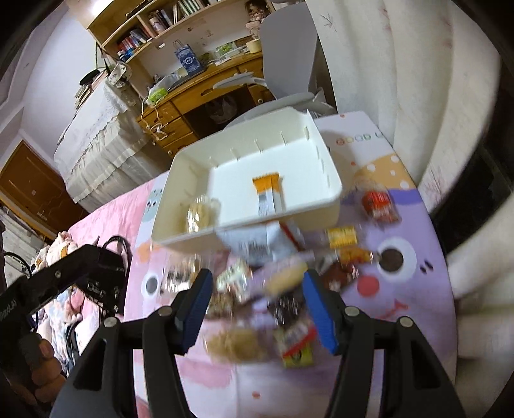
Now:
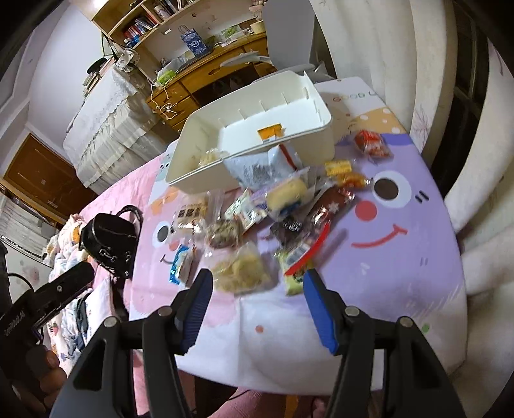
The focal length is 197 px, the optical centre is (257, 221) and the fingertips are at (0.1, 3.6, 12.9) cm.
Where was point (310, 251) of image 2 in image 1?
[308, 334]
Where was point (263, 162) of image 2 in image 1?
[261, 239]
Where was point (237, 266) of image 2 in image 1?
[232, 342]
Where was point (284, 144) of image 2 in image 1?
[285, 220]
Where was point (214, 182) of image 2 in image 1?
[205, 245]
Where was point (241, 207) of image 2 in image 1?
[234, 278]
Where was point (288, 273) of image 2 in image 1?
[286, 354]
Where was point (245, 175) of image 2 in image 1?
[239, 249]
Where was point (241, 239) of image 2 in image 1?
[236, 313]
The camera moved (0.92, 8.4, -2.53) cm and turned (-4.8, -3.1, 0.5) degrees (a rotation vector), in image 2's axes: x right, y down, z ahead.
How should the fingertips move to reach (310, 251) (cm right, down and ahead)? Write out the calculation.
Match in image 1: (308, 334)
Lens distortion: too large to triangulate
Depth by eye ≈ 24.6 cm
Right of the camera ≈ 6.7 cm
Down from the camera ≈ 3.9 cm
From the fingertips = (right, down, depth) - fingertips = (6.7, 3.9, 24.6) - (0.1, 3.6, 12.9) = (6.6, 0.3, 11.7) cm
Between the fingers? no
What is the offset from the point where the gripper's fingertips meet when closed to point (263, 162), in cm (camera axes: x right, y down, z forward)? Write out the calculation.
Match in image 1: (261, 239)
Lens distortion: small
Corrected for the turn = (261, 239) rotated by (4.8, 3.1, -0.5) degrees = (272, 222)
Parallax in y = 222 - 162 = 60 px
Pixels from centre = 222 - 221 = 1 px
Depth = (focal length * move down - pixels from centre * move ahead) / parallax = (197 * 8.4 - 1 * (-2.53)) / 60 = (1654.8 - (-2.53)) / 60 = 1657.33 / 60 = 27.6 cm
Right of the camera ≈ 0.8 cm
Down from the camera ≈ -8.5 cm
From the fingertips = (right, down, depth) - fingertips = (0.8, -8.5, 27.6) - (0.1, 3.6, 12.9) = (0.7, -12.1, 14.7) cm
Between the fingers? no
